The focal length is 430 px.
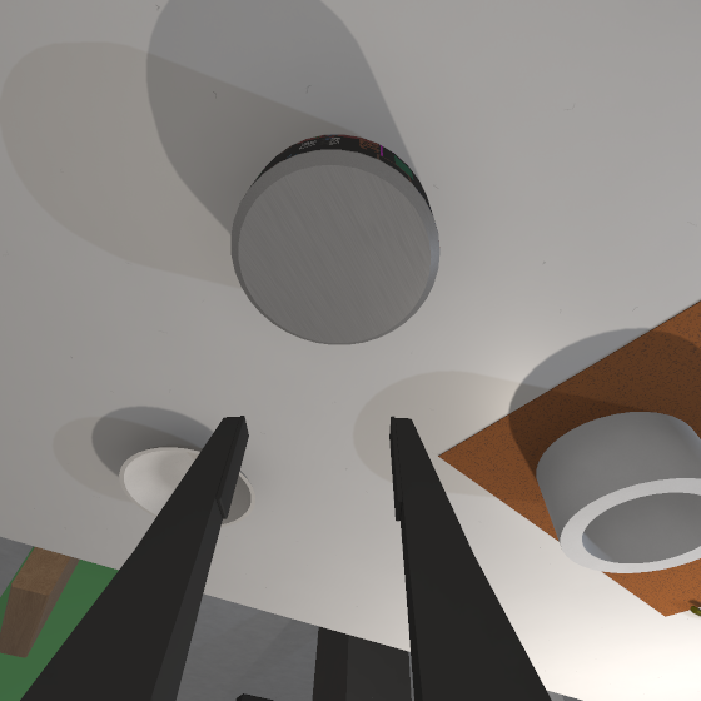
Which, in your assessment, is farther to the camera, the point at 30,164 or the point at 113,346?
the point at 113,346

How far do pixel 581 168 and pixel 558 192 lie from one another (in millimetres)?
12

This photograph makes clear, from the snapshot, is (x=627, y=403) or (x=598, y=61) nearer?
(x=598, y=61)

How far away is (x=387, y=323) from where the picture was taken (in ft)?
0.620

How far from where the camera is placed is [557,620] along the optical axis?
1.448 feet

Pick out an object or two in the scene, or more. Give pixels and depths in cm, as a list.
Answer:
- can (336, 240): 16.7 cm
- bowl (164, 476): 31.4 cm

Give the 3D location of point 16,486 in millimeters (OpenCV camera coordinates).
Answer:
(-260, 106, 336)

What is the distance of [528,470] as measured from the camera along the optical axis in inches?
11.75

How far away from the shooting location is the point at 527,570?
383 mm

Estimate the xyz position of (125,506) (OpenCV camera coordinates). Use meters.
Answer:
(-0.181, 0.125, 0.346)

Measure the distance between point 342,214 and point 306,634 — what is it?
2.439m

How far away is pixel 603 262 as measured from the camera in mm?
205

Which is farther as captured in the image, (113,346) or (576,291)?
(113,346)

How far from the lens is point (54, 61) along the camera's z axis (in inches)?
6.48

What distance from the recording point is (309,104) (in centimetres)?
17.0

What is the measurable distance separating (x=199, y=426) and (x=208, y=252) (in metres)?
0.128

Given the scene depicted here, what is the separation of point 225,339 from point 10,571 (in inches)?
90.86

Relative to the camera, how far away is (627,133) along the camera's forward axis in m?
0.172
